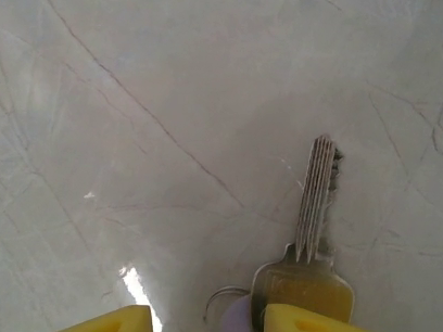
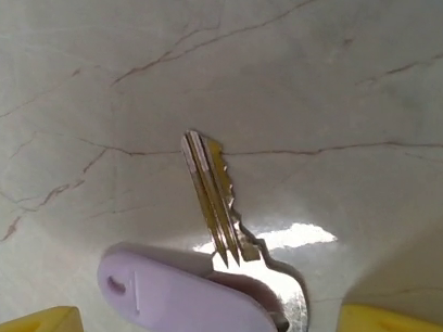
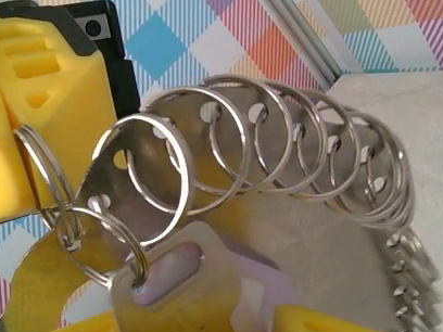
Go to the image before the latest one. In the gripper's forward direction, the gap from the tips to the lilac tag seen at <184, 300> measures 1 cm.
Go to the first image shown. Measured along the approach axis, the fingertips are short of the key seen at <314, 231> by 2 cm.
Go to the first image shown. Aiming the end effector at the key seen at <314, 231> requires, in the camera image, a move up.
